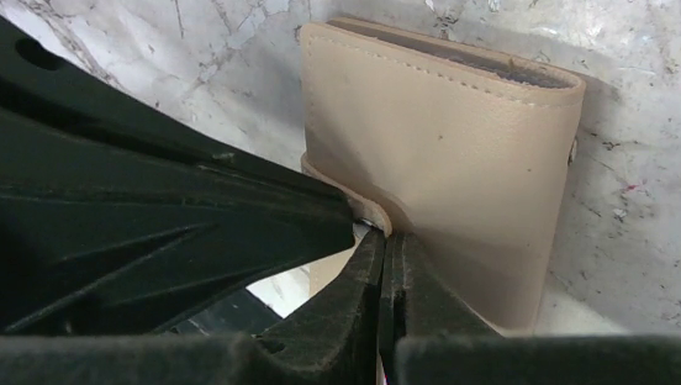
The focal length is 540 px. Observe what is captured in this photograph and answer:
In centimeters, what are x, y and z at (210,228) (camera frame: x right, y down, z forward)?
(-3.0, 0.8, 13.1)

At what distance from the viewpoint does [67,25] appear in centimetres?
27.8

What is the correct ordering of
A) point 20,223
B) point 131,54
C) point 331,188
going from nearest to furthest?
point 20,223
point 331,188
point 131,54

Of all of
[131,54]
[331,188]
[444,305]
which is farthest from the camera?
[131,54]

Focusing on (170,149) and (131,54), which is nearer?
(170,149)

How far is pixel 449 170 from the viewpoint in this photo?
0.125m

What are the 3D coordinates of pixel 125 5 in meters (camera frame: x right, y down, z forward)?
(-0.087, -0.077, 0.230)

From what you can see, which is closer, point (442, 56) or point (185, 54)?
point (442, 56)

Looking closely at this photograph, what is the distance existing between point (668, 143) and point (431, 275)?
0.057 meters

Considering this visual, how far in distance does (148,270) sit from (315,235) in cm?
4.0

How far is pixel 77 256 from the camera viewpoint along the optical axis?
0.432ft

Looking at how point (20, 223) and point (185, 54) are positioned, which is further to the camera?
point (185, 54)

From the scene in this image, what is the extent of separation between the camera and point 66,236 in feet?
0.415

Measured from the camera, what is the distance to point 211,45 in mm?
200

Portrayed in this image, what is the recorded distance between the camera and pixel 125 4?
0.230m

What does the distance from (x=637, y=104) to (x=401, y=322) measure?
6.8 cm

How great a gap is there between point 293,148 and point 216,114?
0.044 meters

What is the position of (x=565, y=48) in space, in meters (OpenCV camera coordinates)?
(0.049, -0.031, 0.109)

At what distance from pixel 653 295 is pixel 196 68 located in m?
0.176

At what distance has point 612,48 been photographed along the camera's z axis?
10.2cm

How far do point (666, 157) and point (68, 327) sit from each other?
0.145 meters

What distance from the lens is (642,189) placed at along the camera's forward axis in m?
0.111

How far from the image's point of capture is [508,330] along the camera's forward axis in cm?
13.7
